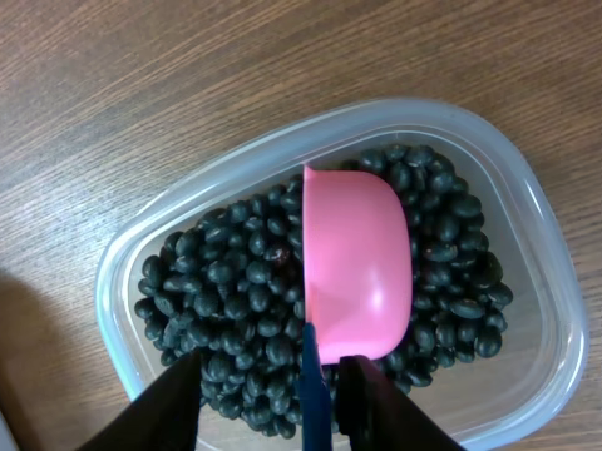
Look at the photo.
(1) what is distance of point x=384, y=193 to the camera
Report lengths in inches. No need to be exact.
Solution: 6 inches
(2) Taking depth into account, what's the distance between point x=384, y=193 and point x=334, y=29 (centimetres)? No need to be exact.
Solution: 9 centimetres
